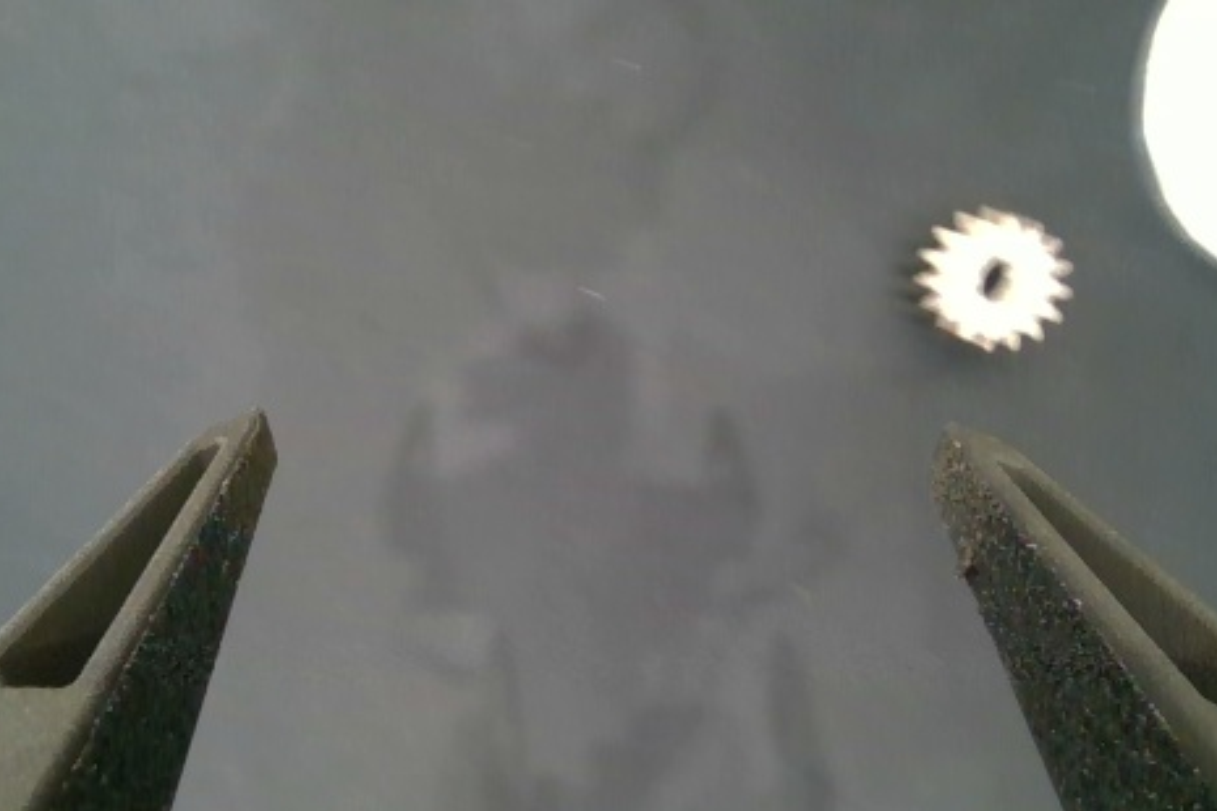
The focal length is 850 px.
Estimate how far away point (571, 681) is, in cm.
32.8
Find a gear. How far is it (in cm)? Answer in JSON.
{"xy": [993, 273], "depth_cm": 28.1}
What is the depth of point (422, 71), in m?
0.290
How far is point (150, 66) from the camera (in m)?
0.290
